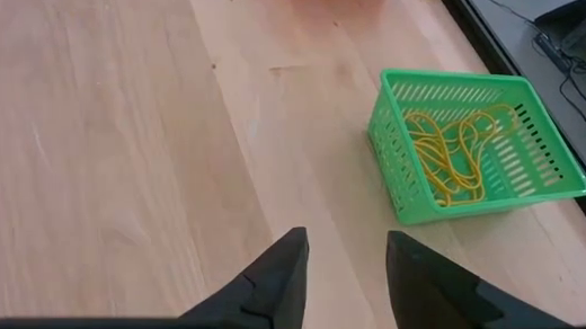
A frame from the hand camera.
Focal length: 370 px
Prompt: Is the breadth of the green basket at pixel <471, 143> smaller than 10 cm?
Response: nope

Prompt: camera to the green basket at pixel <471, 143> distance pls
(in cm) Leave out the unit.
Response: 33.5

